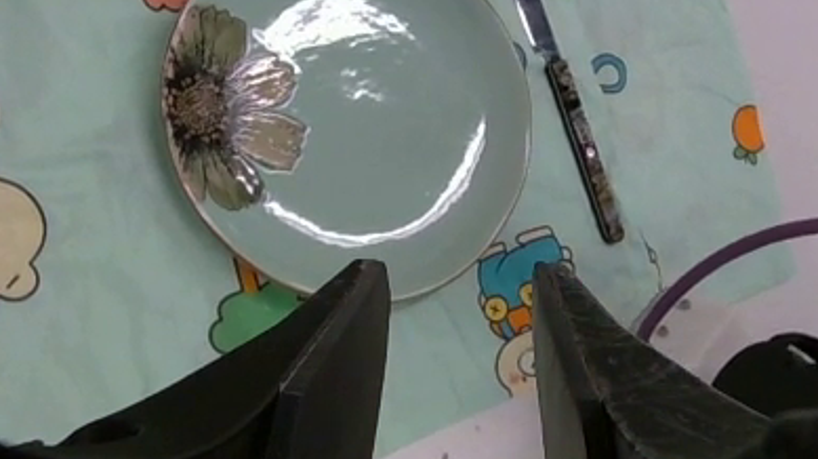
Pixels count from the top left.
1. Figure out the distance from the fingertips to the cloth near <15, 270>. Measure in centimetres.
Something like 29.0 centimetres.
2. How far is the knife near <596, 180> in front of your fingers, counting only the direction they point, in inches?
Approximately 9.5 inches.
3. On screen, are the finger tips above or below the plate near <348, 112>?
The finger tips appear below the plate near <348, 112> in the camera image.
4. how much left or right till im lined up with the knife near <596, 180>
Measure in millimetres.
Roughly 73 millimetres to the right.
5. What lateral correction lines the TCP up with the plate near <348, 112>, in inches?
Approximately 2.7 inches to the left.
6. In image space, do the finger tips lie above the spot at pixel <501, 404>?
Yes.
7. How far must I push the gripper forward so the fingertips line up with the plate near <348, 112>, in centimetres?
22.6 centimetres or so.
